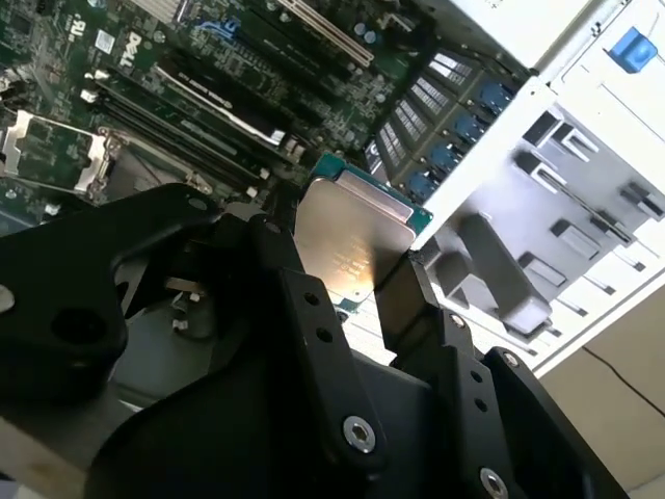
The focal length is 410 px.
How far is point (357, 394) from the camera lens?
69 millimetres

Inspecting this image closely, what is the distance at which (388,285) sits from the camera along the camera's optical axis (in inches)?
5.99

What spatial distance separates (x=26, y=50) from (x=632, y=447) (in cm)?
282.2

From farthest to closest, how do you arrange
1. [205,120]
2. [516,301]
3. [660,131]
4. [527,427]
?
[660,131] → [205,120] → [516,301] → [527,427]

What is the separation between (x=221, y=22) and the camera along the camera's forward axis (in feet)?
0.969

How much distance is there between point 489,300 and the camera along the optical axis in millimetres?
470

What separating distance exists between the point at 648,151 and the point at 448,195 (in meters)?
0.307

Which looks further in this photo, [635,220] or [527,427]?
[635,220]

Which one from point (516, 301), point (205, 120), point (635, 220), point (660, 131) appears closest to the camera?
point (516, 301)

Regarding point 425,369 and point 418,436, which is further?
point 425,369

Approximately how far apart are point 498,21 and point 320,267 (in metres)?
0.134

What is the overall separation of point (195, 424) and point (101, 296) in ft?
0.086

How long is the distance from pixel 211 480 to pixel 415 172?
0.715ft

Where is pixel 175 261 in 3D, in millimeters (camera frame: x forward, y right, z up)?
(99, -38, -3)

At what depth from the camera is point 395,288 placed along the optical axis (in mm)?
147

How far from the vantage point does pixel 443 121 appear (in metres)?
0.239

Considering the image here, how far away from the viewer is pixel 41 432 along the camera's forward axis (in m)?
0.055

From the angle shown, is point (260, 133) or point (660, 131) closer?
point (260, 133)

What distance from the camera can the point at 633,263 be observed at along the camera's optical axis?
0.456 metres

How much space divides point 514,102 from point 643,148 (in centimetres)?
29.1

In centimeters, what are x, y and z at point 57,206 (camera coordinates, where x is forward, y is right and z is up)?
(36.4, -24.5, 3.8)

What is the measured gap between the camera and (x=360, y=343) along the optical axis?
0.507m

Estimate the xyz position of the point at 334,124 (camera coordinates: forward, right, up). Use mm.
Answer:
(344, 2, 104)
